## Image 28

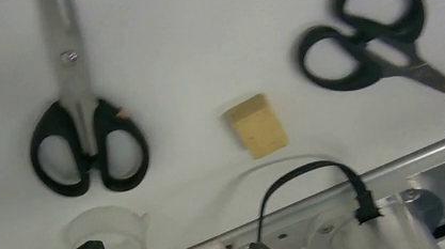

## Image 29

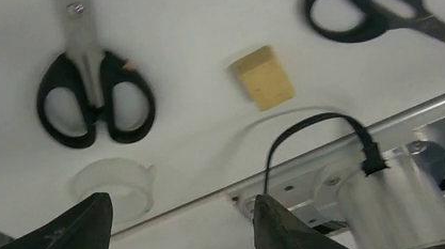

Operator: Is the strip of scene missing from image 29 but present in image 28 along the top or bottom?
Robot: top
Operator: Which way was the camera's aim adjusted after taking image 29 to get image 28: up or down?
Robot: up
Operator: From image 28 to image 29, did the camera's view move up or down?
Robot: down
